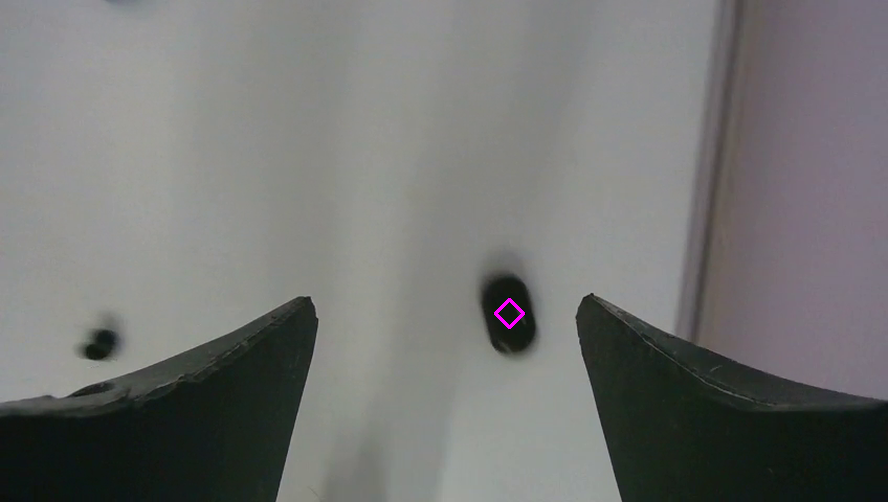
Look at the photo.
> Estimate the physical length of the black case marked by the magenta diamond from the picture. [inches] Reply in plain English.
Around 2.6 in, longest side.
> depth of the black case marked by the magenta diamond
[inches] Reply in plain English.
Looks like 13.7 in.
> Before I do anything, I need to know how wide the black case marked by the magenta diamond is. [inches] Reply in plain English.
Around 1.5 in, I'd say.
